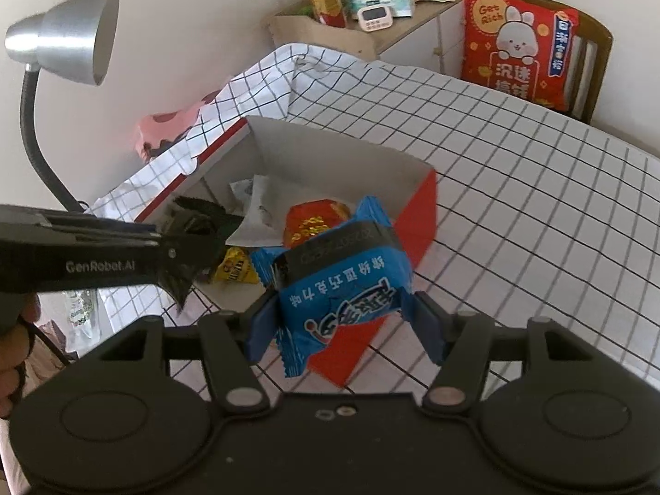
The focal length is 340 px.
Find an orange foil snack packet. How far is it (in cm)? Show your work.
Location: (309, 219)
Edges: (284, 231), (341, 202)
Size in the image = sqrt((341 - 284)^2 + (231 - 202)^2) = 64 px
True size ≈ 6.9 cm
Distance = focal length * true size / size in the image = 340 * 6.9 / 64 = 36.7 cm
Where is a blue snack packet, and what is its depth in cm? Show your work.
Location: (350, 275)
Edges: (281, 311), (404, 251)
Size in the image = sqrt((404 - 281)^2 + (311 - 251)^2) = 137 px
True size ≈ 5.4 cm
Distance = focal length * true size / size in the image = 340 * 5.4 / 137 = 13.4 cm
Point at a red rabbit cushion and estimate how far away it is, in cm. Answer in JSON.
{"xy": [516, 44], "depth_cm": 81.1}
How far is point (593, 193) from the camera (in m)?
0.368
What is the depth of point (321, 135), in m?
0.381
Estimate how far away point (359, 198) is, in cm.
41.9
